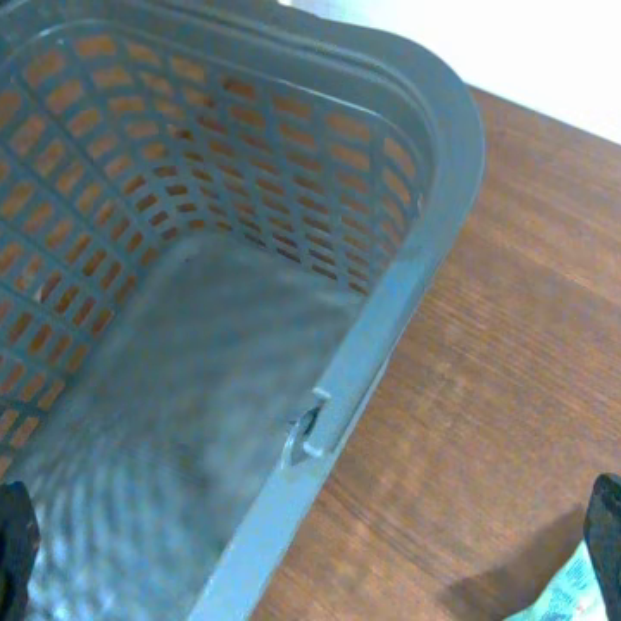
tool tip to the grey plastic basket @ [100, 261], distance please
roughly 0.429 m
